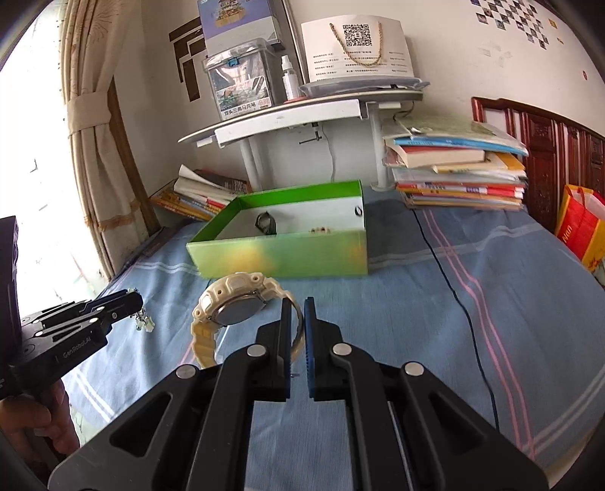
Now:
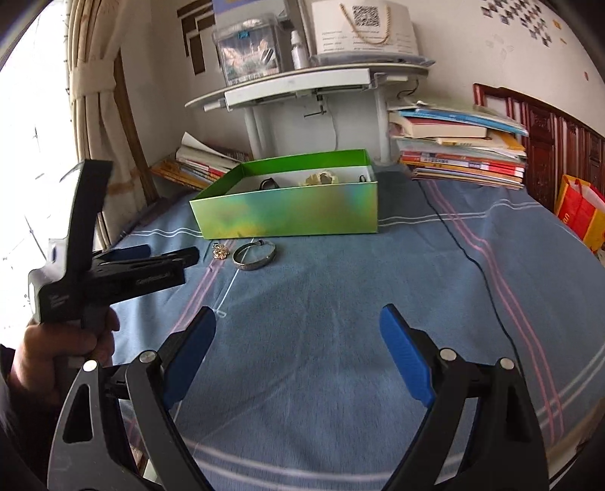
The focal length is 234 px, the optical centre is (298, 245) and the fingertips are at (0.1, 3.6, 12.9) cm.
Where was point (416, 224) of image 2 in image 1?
[408, 263]
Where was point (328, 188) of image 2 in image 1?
[319, 236]
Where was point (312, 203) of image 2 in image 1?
[304, 248]
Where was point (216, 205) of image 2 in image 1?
[211, 249]
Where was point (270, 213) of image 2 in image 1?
[264, 257]
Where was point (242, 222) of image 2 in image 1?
[238, 264]
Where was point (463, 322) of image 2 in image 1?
[442, 374]
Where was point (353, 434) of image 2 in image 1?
[328, 470]
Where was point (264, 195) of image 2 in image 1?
[257, 241]
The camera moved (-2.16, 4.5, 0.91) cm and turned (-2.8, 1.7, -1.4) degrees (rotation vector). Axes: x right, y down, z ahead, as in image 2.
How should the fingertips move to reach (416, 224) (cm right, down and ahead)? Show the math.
Match in image 1: (408, 263)
Lens distortion: too large to triangulate
Depth by eye ≈ 30.7 cm
Right of the camera ≈ 17.0 cm
Down from the camera ≈ -3.1 cm
From the fingertips = (right, down, depth) - fingertips = (17.0, -3.1, 30.7) - (0.1, 3.6, 12.9) = (16.9, -6.7, 17.8) cm
If I closed now, would that point be between the fingertips? no
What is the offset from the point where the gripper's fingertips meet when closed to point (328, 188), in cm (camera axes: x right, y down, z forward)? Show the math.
Match in image 1: (319, 236)
Lens distortion: small
Corrected for the turn = (319, 236) rotated by (2.8, -1.7, 1.4) degrees = (312, 225)
Disparity in y = 225 - 188 = 37 px
Pixels from centre = 225 - 245 = -20 px
Depth = (focal length * move down - pixels from centre * move ahead) / disparity = (234 * 4.5 - (-20) * 0.91) / 37 = (1053 - (-18.2)) / 37 = 1071.2 / 37 = 29.0 cm
Right of the camera ≈ 3.8 cm
Down from the camera ≈ -7.3 cm
From the fingertips = (right, down, depth) - fingertips = (3.8, -7.3, 29.0) - (0.1, 3.6, 12.9) = (3.7, -10.9, 16.1) cm
If I closed now, would that point be between the fingertips? no
